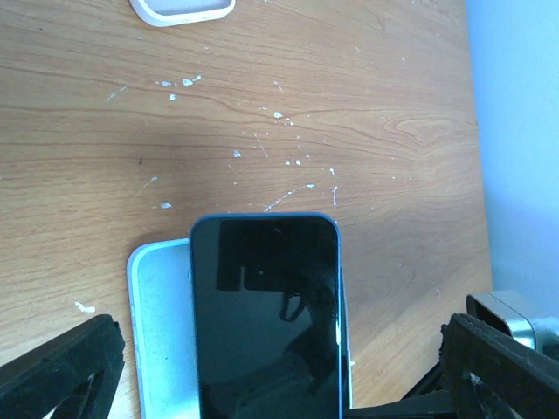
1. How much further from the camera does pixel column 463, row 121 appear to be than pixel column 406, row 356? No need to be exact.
0.16 meters
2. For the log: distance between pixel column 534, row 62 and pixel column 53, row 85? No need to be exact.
0.70 meters
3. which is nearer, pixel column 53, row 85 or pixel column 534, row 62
pixel column 53, row 85
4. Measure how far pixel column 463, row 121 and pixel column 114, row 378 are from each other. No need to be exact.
0.62 meters
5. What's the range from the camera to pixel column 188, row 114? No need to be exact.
0.23 meters
